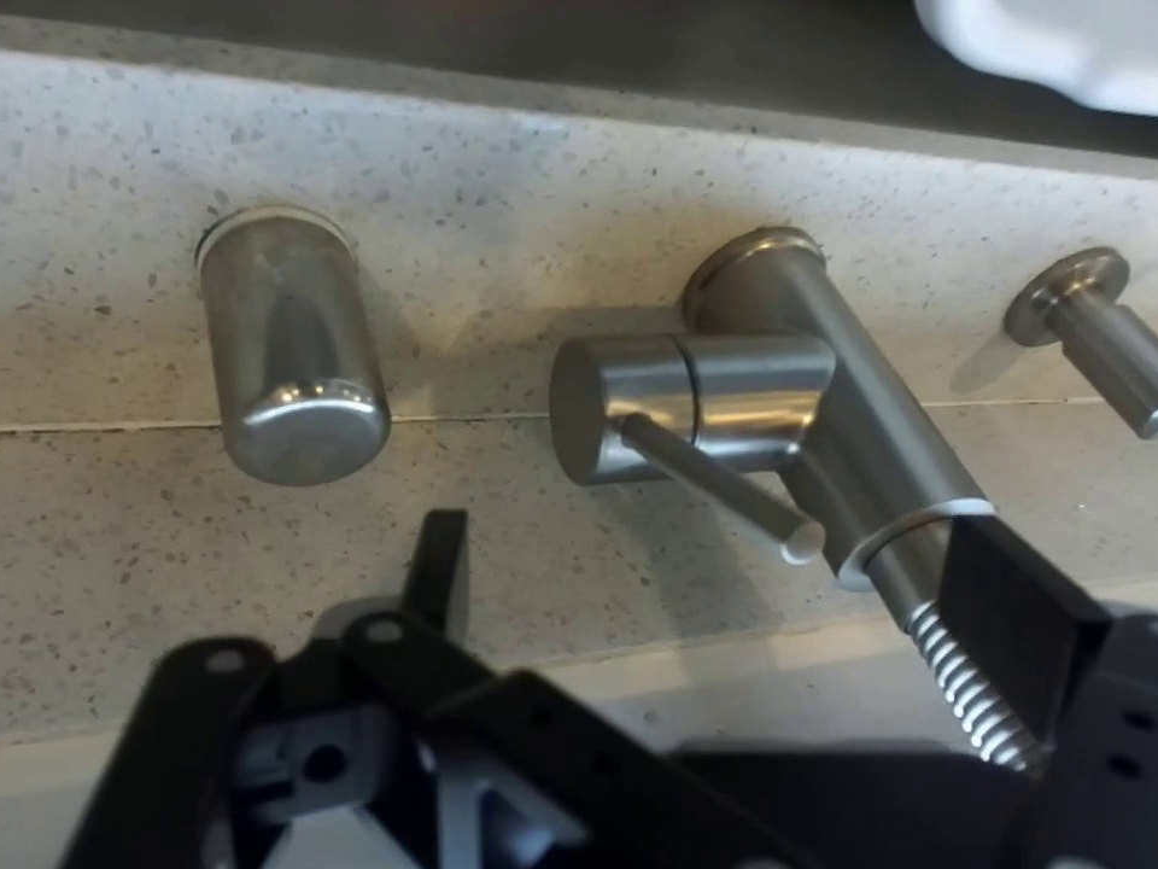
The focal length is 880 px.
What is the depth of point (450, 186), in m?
0.256
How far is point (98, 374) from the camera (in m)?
0.275
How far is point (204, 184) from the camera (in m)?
0.235
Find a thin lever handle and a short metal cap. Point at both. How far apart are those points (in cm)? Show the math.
Thin lever handle: at (720, 480), depth ≈ 20.7 cm
Short metal cap: at (292, 362), depth ≈ 22.0 cm
Difference across the image ≈ 10.8 cm
Depth difference = 22.0 − 20.7 = 1.3 cm
Distance = √(difference across the image² + depth difference²) = √(10.8² + 1.3²) = 10.9 cm
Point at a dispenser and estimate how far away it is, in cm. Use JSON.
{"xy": [1120, 345], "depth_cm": 35.6}
